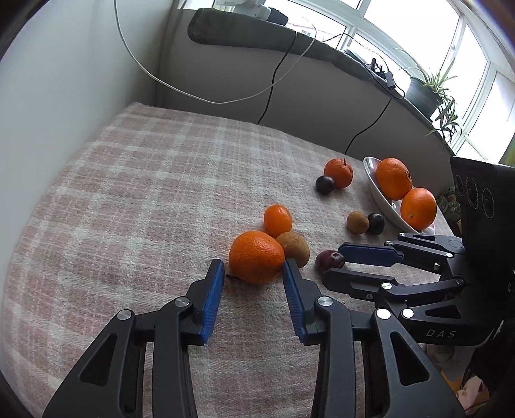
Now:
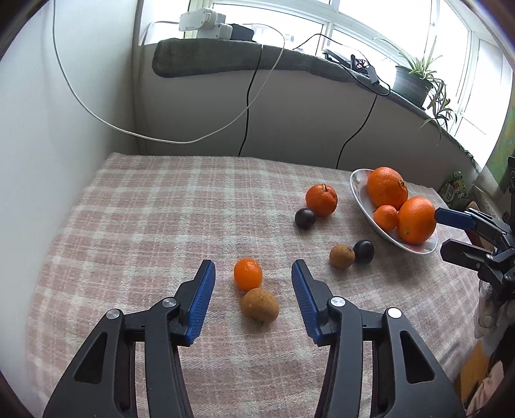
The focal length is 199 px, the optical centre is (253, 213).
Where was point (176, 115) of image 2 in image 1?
[201, 81]
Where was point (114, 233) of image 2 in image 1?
[134, 169]
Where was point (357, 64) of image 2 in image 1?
[376, 68]
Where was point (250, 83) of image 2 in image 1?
[279, 63]
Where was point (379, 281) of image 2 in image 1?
hidden
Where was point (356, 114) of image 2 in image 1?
[369, 111]
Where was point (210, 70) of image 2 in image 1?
[243, 44]
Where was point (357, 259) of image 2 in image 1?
[369, 228]
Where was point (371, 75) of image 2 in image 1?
[389, 79]
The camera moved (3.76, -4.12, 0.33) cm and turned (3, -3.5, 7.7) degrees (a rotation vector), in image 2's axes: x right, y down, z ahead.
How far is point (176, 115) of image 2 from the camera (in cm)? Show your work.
In image 1: (201, 81)
Lens distortion: too large to triangulate
Depth by eye ≈ 36.5 cm
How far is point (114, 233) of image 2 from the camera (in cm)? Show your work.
In image 1: (134, 169)
Lens distortion: too large to triangulate
Depth by eye ≈ 17.3 cm
